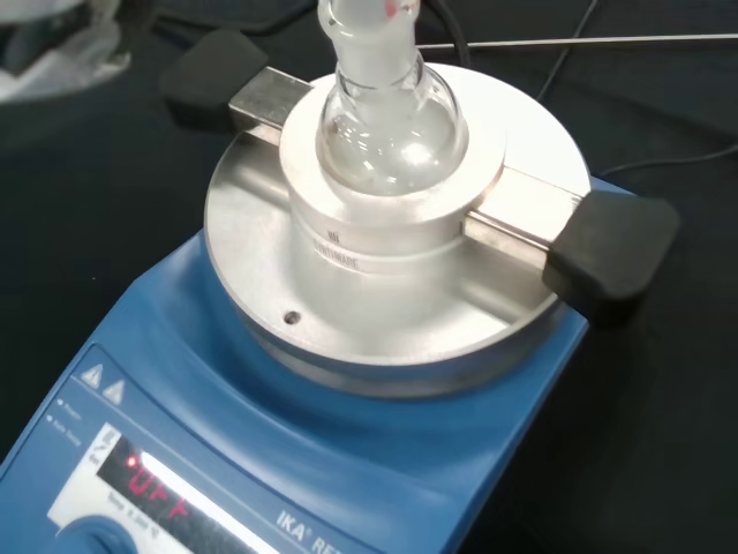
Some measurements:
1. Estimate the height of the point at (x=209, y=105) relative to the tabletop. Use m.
Roughly 0.115 m
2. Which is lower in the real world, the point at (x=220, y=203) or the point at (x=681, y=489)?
The point at (x=681, y=489)
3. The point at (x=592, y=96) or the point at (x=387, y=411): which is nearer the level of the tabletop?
The point at (x=592, y=96)
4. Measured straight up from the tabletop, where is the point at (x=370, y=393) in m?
Roughly 0.067 m
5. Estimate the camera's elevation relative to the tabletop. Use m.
Roughly 0.292 m
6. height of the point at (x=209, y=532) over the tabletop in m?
Roughly 0.049 m
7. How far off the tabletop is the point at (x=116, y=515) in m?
Roughly 0.044 m
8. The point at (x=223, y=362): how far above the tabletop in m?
Roughly 0.063 m
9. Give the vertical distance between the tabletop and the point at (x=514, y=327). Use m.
Roughly 0.091 m
